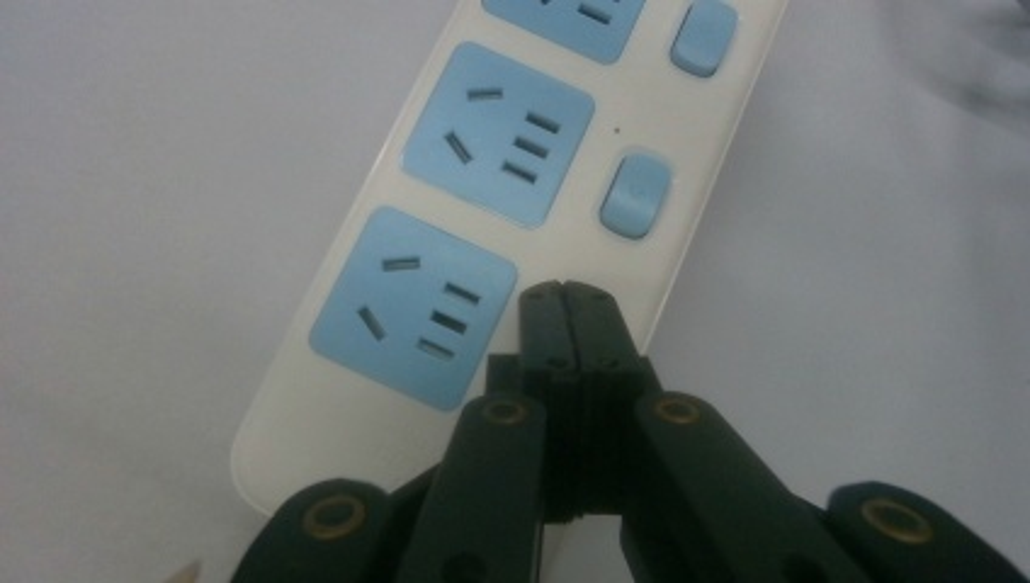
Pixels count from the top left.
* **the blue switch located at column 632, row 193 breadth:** 0.01 m
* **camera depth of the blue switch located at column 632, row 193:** 0.11 m
